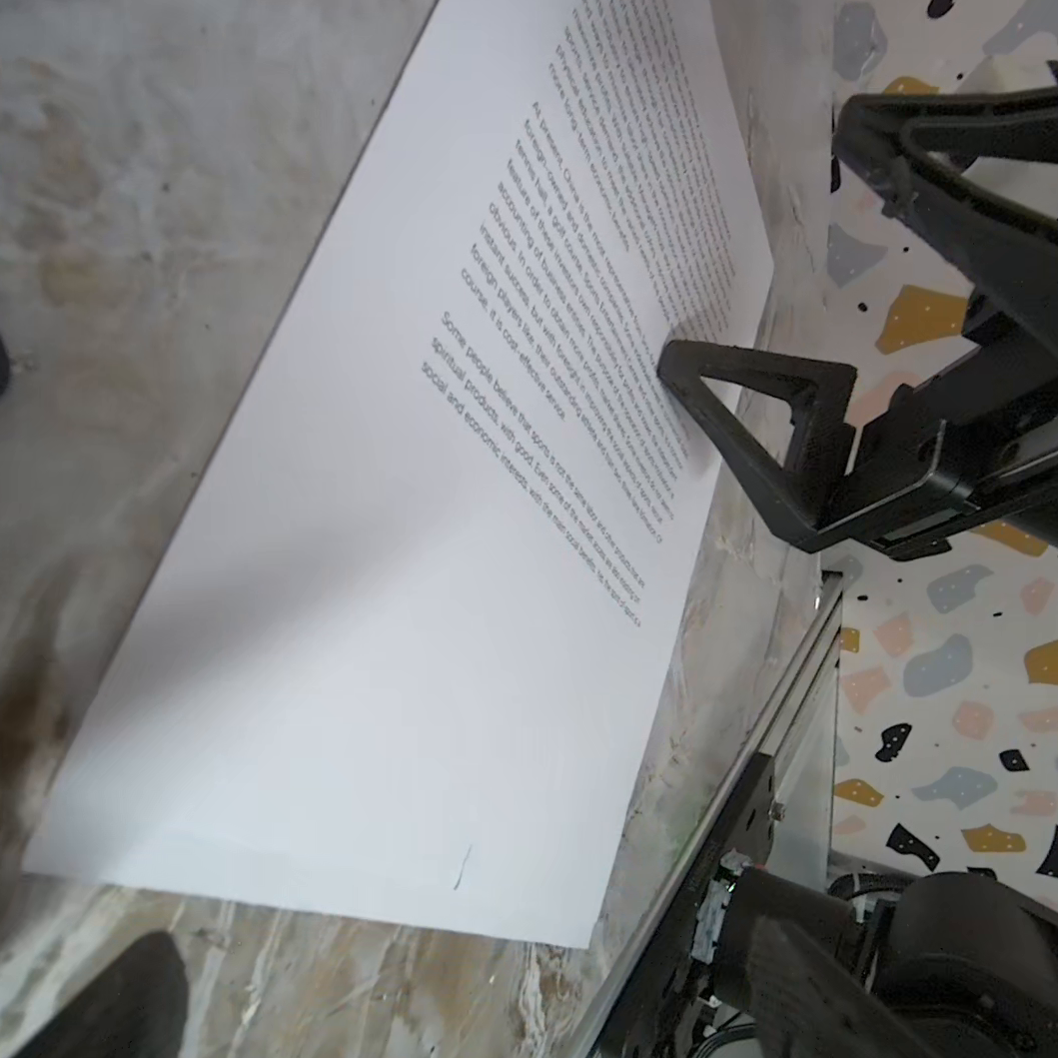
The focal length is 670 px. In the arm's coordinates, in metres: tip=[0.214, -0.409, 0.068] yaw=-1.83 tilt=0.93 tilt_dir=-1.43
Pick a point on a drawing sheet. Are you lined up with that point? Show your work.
Drawing sheet: at (365, 735)
Where the gripper would land, going straight down: (235, 848)
Offset right in the image ≈ 0.033 m
Offset up in the image ≈ 0.011 m
Image right, in the arm's axes = (cos(yaw), sin(yaw)) = (cos(-1.83), sin(-1.83)) = (-0.256, -0.967)
Image up, in the arm's axes = (-sin(yaw), cos(yaw)) = (0.967, -0.256)
Move = offset right × image right + offset up × image up = 0.033 × (-0.256, -0.967) + 0.011 × (0.967, -0.256) = (0.002, -0.035) m
New position = tip + move = (0.214, -0.409) + (0.002, -0.035) = (0.216, -0.444) m
Distance to move = √(0.002² + (-0.035)²) = 0.035 m
Lined up (within 0.02 m)? 0.035 ≥ 0.02, so no
